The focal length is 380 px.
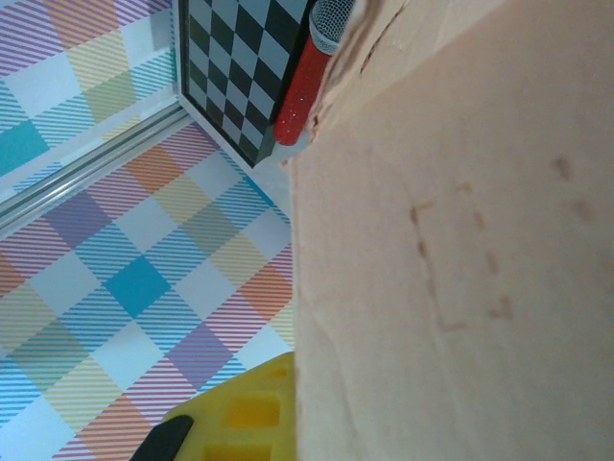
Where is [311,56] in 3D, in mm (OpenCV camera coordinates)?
(9, -174, 373)

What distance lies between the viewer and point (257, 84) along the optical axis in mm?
469

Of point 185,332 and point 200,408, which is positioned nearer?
point 200,408

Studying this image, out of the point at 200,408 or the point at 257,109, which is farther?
the point at 257,109

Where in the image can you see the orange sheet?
[460, 240]

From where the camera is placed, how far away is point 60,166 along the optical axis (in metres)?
0.702

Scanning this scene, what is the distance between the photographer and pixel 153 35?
2.033ft

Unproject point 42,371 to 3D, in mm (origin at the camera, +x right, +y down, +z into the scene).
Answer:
(-433, 232, 622)

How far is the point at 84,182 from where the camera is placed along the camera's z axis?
0.734 meters

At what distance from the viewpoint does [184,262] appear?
0.737 meters

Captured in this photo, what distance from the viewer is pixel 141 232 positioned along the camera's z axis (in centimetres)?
73.5

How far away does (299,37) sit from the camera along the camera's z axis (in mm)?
371

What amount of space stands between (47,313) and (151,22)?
52.0cm

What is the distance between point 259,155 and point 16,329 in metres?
0.506

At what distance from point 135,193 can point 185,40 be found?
0.348 meters

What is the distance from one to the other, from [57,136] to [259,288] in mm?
449

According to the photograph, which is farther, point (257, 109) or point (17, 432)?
point (17, 432)

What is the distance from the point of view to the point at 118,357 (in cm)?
65.5
